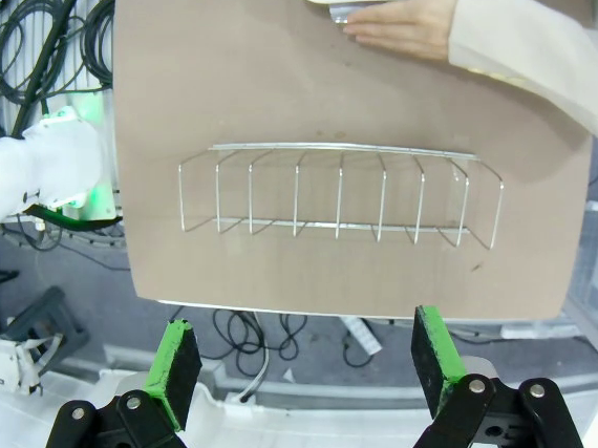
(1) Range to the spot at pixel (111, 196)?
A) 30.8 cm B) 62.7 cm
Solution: B
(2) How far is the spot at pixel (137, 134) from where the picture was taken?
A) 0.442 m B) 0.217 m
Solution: A
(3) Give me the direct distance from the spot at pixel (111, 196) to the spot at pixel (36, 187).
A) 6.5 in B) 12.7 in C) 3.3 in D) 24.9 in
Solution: A
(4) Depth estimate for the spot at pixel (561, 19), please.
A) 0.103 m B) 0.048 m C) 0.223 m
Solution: C
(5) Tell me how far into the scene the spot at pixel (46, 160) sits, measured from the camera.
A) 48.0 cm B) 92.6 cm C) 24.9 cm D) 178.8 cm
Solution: A
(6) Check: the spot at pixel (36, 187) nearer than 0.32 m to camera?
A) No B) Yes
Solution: A
